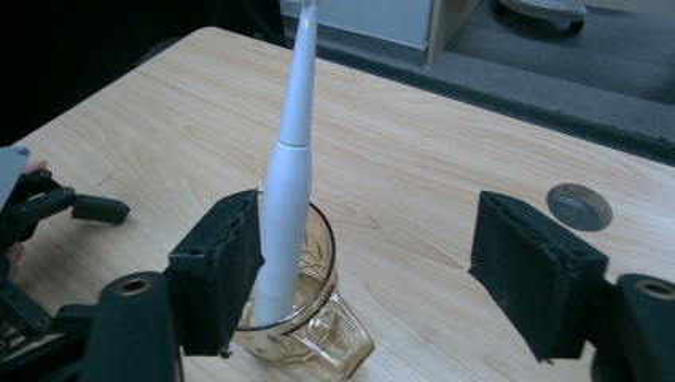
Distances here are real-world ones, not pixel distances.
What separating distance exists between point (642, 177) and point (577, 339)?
324 millimetres

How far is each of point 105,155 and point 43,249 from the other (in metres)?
0.11

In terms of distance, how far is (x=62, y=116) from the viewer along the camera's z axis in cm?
42.1

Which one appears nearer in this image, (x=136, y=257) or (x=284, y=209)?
(x=284, y=209)

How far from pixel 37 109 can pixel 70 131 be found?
1022 millimetres

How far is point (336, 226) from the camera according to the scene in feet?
0.98

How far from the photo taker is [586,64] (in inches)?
52.69

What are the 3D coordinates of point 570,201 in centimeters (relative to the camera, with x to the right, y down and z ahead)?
(20.2, 0.9, 29.6)

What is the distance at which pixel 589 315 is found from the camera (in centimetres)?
6.8

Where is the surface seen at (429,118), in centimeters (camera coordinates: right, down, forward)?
(9.9, -7.7, 37.0)

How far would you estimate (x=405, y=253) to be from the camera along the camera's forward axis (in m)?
0.28

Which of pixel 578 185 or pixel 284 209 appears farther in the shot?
pixel 578 185

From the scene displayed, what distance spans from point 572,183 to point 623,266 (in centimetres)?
8.0

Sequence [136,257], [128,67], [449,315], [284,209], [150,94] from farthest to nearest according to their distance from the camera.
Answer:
[128,67]
[150,94]
[136,257]
[449,315]
[284,209]

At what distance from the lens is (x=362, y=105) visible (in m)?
0.39

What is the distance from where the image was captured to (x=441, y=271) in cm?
26.6

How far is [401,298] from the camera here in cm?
25.5
